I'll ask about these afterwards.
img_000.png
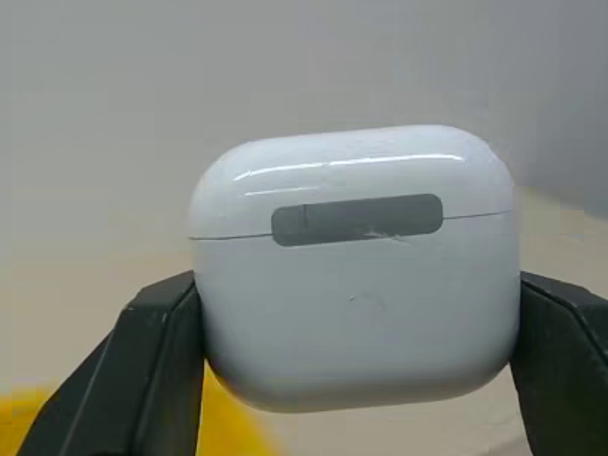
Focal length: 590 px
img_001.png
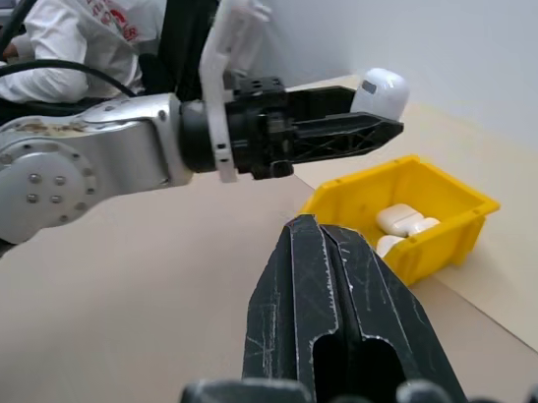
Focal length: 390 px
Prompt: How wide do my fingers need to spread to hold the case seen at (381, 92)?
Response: 3.3 cm

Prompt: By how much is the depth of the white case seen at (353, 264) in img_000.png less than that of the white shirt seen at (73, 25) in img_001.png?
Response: 95.5 cm

